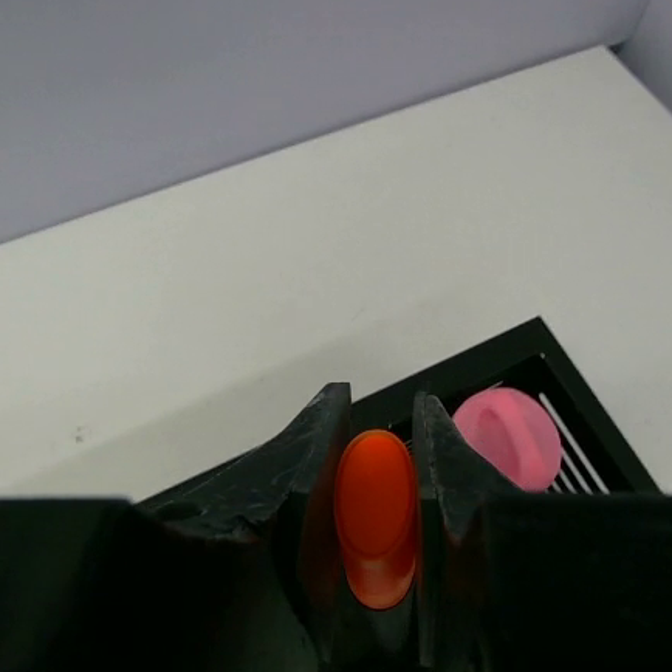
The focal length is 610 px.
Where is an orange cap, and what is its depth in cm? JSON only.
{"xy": [375, 519], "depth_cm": 10.9}
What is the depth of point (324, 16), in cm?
37.7
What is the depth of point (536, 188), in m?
0.471
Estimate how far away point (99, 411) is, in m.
0.345
